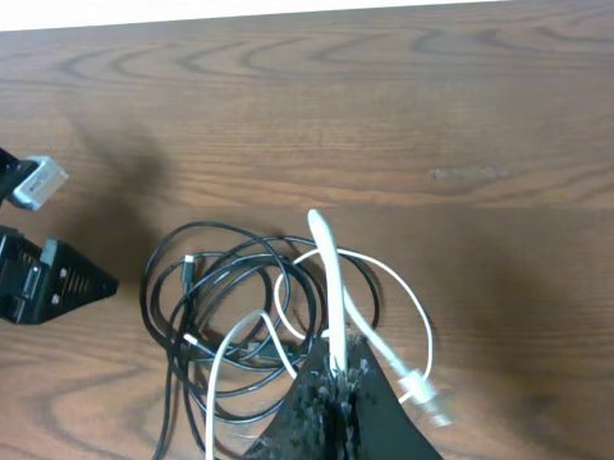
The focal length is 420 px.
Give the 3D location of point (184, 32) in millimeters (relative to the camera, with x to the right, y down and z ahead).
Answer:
(-187, -304, 643)

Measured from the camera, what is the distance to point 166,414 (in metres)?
0.370

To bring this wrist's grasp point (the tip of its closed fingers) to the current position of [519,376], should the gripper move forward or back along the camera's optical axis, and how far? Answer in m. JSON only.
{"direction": "forward", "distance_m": 0.242}

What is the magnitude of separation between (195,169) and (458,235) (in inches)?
12.23

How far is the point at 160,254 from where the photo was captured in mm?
452

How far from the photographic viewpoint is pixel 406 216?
1.399 feet

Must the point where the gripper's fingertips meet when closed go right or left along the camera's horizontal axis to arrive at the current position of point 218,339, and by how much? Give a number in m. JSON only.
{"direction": "left", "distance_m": 0.088}

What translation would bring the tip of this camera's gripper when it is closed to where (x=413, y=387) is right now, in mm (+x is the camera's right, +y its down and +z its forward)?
(85, 98, 249)

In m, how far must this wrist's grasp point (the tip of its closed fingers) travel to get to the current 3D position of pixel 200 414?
0.315

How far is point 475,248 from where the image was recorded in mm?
397

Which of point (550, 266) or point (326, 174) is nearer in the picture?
point (550, 266)

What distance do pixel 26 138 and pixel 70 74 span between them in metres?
0.125

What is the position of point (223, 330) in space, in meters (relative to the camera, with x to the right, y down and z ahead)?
(-0.079, 0.096, 0.400)

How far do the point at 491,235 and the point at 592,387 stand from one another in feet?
0.503

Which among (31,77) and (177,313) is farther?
(31,77)

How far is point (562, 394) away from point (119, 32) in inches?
29.92

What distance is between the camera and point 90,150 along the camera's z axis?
0.549 meters

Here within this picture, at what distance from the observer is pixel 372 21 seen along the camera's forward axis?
59.0cm

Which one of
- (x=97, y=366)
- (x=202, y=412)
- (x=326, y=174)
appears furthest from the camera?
(x=326, y=174)

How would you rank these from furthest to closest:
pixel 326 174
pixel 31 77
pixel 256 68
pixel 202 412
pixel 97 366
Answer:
pixel 31 77 → pixel 256 68 → pixel 326 174 → pixel 97 366 → pixel 202 412

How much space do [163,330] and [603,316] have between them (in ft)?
1.324

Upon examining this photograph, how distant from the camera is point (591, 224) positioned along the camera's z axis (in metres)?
0.389

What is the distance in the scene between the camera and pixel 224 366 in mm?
383

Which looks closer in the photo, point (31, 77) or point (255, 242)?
point (255, 242)

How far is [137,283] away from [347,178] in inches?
9.80

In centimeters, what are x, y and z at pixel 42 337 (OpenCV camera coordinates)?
(-26.4, 10.8, 42.7)

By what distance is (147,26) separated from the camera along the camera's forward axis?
2.190ft
